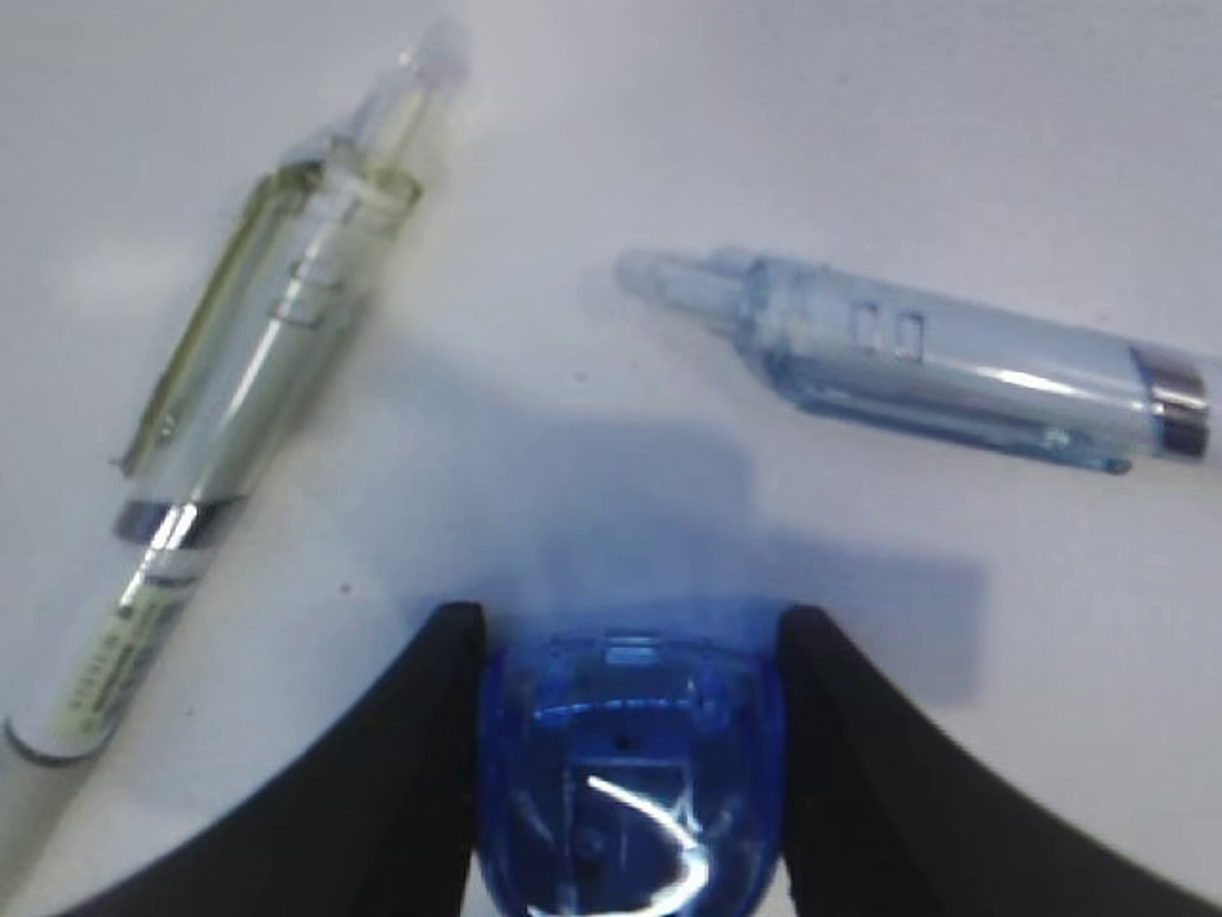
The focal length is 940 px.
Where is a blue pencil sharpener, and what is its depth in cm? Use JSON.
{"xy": [631, 765], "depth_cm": 9.9}
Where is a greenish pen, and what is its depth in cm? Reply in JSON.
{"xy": [251, 363], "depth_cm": 10.3}
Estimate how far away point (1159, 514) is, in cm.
11.4
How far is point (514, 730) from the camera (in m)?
0.10
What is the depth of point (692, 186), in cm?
10.5
